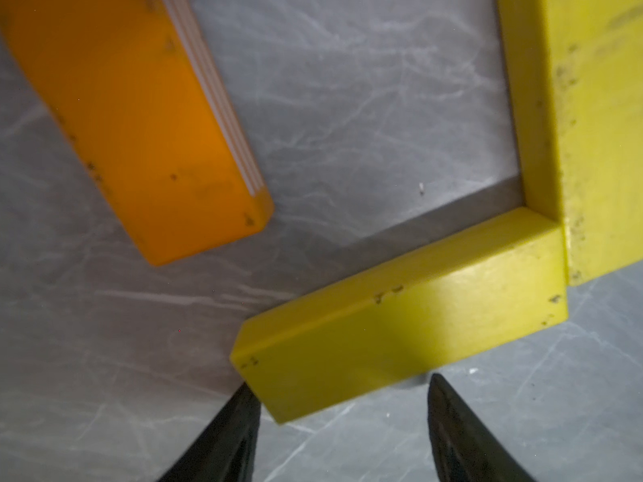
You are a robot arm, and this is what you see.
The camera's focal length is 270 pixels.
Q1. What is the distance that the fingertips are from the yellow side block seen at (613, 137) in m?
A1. 0.098 metres

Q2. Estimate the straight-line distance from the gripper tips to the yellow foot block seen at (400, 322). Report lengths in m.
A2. 0.040 metres

